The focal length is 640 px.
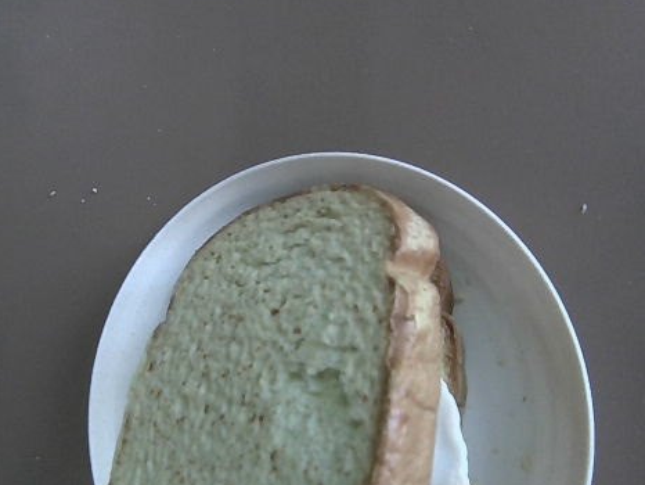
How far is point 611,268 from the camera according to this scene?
0.785 ft

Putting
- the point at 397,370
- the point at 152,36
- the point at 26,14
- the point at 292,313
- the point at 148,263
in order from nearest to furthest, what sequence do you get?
the point at 397,370, the point at 292,313, the point at 148,263, the point at 152,36, the point at 26,14

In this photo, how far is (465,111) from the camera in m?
0.270

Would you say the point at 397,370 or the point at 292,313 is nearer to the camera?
the point at 397,370

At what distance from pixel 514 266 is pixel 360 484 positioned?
11.5cm

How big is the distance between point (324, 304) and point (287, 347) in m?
0.015

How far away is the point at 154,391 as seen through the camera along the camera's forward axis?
0.193m

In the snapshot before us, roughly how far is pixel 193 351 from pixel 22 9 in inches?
11.54

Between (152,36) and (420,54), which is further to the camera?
(152,36)

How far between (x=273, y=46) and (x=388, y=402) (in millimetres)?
214

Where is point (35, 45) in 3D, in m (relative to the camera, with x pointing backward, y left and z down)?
(-0.370, 0.168, -0.115)

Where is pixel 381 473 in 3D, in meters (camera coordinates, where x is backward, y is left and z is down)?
(-0.141, -0.013, 0.051)

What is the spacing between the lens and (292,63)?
1.000ft

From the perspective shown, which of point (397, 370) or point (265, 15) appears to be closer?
point (397, 370)

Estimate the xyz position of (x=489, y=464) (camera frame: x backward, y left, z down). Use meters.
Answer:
(-0.233, -0.060, 0.080)

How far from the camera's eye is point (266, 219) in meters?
0.197

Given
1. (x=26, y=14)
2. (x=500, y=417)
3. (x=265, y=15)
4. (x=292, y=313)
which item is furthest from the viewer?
(x=26, y=14)

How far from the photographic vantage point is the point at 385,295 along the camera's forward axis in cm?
15.9

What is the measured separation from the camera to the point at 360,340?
0.518ft

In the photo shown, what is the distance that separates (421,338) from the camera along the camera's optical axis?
0.503 ft

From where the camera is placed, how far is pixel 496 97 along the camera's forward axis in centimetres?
26.7

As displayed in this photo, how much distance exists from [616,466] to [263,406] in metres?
0.137
